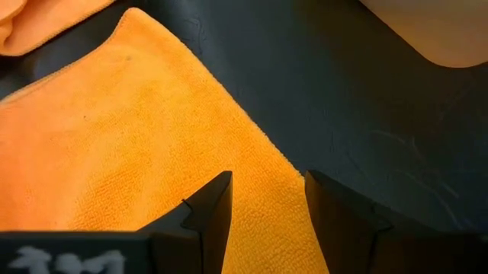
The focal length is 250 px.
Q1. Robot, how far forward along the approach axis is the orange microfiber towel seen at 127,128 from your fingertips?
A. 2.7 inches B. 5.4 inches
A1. A. 2.7 inches

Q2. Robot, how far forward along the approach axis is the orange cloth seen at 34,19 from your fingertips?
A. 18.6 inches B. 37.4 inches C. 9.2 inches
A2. C. 9.2 inches

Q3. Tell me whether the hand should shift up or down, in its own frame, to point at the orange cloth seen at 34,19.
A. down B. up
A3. B. up

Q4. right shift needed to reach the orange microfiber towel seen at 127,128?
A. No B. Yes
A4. A. No

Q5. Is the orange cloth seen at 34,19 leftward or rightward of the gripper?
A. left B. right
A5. A. left

